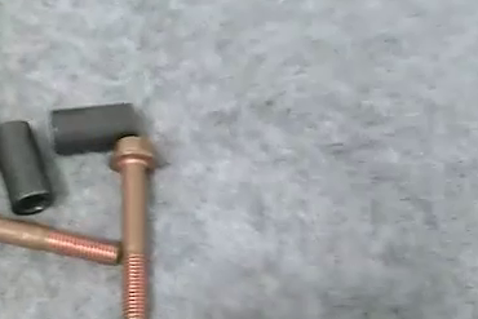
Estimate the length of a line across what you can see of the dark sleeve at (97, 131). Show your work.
Actual size ≈ 1.8 cm
Edges: (95, 106), (99, 151)
Size in pixels = √((99 - 95)² + (151 - 106)²) = 45 px
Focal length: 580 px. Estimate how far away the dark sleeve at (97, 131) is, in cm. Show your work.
Depth = focal length × actual size / size in pixels = 580 × 1.8 / 45 = 23.2 cm
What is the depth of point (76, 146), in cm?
23.7
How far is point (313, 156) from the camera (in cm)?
25.9
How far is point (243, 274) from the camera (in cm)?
23.6
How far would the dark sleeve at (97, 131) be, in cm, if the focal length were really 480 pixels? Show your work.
Depth = focal length × actual size / size in pixels = 480 × 1.8 / 45 = 19.2 cm
